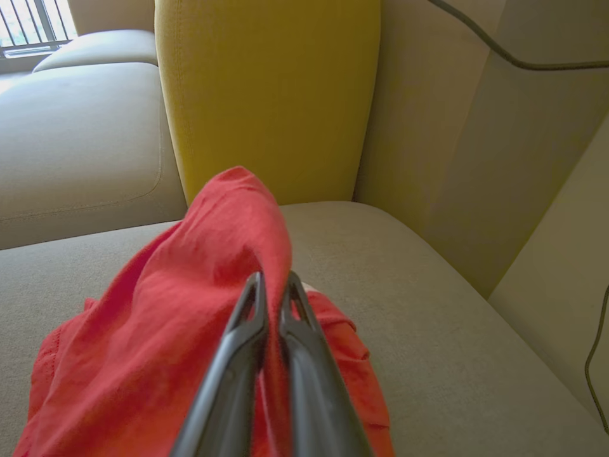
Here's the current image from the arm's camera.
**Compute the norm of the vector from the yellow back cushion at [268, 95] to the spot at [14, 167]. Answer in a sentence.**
Taking depth into account, the yellow back cushion at [268, 95] and the spot at [14, 167] are 47.9 cm apart.

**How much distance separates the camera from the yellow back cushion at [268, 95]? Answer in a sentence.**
Relative to the camera, the yellow back cushion at [268, 95] sits at a depth of 43.3 cm.

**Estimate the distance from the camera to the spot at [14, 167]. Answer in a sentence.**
Relative to the camera, the spot at [14, 167] sits at a depth of 50.7 cm.

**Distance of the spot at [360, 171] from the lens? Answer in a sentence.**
From where the picture was taken, the spot at [360, 171] is about 56.4 cm away.

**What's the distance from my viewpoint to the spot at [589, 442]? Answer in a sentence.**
The distance between the lens and the spot at [589, 442] is 22.4 cm.

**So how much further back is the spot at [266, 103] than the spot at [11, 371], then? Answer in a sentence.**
The spot at [266, 103] is farther from the camera than the spot at [11, 371] by 23.6 cm.

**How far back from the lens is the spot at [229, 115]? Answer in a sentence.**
The range from the camera to the spot at [229, 115] is 44.3 cm.

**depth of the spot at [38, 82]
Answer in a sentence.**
Along the camera's viewing axis, the spot at [38, 82] is 98.3 cm out.

